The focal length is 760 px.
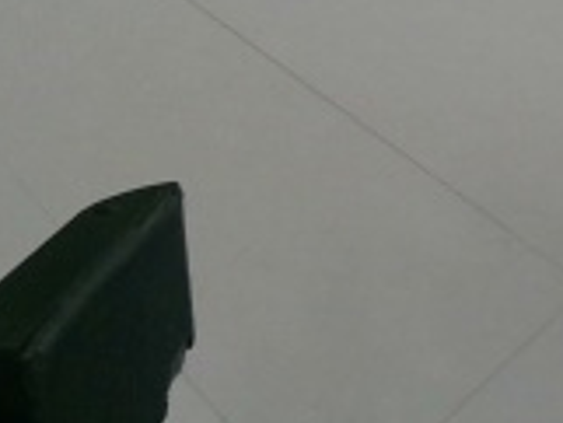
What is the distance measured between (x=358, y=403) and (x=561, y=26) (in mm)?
165

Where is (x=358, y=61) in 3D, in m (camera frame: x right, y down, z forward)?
(0.028, -0.054, 0.273)

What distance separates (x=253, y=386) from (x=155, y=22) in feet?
0.532

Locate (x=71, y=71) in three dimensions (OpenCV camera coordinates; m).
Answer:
(-0.074, -0.051, 0.290)

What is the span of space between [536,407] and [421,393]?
0.029 meters

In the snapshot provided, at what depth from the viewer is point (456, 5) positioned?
0.939 feet

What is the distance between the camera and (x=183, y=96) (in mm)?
274

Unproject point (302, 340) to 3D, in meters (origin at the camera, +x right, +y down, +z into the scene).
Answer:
(0.006, 0.034, 0.204)

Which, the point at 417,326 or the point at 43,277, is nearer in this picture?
the point at 43,277

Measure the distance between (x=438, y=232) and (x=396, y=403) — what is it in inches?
2.13

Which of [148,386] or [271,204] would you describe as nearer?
[148,386]

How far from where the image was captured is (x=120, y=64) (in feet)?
0.950

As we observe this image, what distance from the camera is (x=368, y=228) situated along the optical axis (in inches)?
8.82

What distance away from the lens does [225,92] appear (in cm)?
27.2

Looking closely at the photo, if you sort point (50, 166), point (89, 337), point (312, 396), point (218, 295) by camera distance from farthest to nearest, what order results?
point (50, 166) → point (218, 295) → point (312, 396) → point (89, 337)

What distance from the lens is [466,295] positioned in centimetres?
20.4

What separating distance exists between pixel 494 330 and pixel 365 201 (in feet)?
0.189

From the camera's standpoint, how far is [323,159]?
245 mm

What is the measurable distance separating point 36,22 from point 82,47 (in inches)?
1.10

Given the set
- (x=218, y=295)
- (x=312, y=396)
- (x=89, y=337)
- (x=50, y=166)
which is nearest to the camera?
(x=89, y=337)

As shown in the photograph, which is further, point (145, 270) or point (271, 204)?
point (271, 204)

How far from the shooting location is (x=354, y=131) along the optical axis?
25.1cm

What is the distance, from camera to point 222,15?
0.986ft
